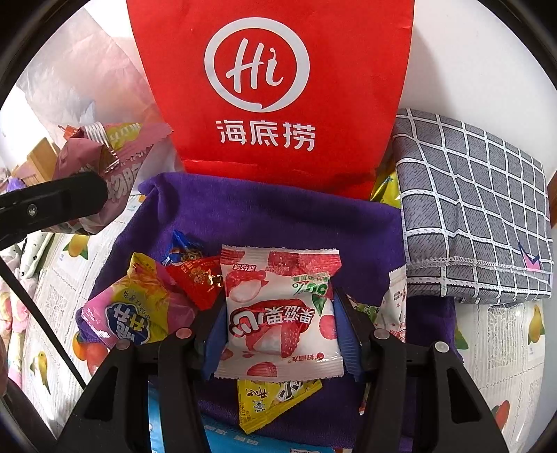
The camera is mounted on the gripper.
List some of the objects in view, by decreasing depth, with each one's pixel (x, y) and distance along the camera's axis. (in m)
1. yellow snack packet: [387, 192], 0.211 m
2. purple towel: [367, 236], 0.203 m
3. blue plastic package: [182, 248], 0.201 m
4. red candy wrapper: [201, 279], 0.156 m
5. pink yellow snack packet: [146, 305], 0.127 m
6. white red candy wrapper: [391, 316], 0.120 m
7. yellow snack packet: [260, 403], 0.105 m
8. white red candy wrapper: [281, 323], 0.099 m

